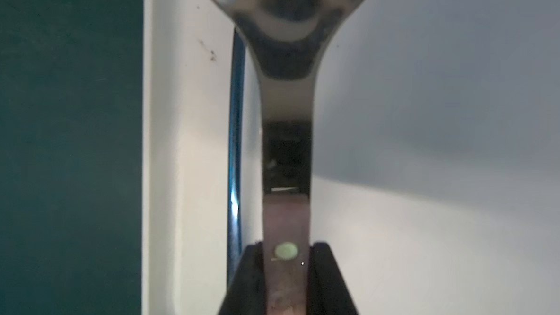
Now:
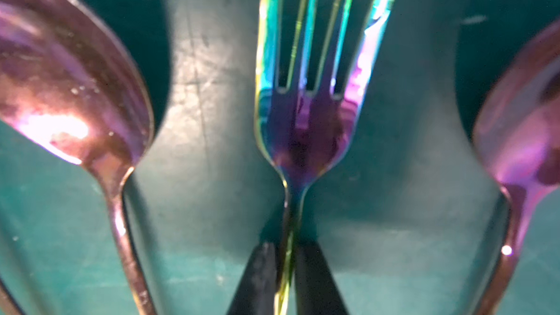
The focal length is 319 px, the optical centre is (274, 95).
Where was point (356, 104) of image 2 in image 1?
out of view
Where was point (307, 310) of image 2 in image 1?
on the gripper
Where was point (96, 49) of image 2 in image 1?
out of view
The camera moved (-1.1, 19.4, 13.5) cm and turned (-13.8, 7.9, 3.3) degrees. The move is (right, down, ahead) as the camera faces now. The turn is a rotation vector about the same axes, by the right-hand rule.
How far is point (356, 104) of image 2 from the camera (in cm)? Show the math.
In image 1: out of view, so can't triangulate
Depth by eye ~ 7.5 cm
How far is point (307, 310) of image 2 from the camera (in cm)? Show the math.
In image 1: it moves with the camera, so can't triangulate
Depth by eye ~ 7.1 cm
